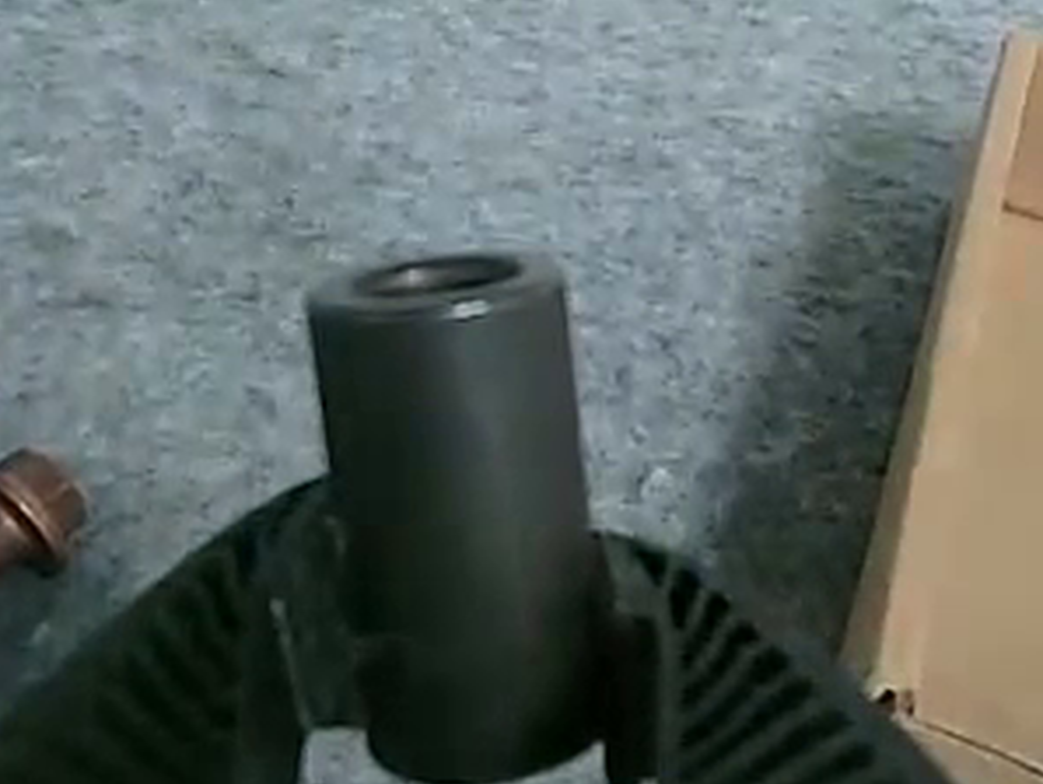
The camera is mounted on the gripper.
How long is the sleeve please? A rough figure will do. 37 millimetres
What width must the gripper clear to close on the sleeve? A rough figure will do. 17 millimetres
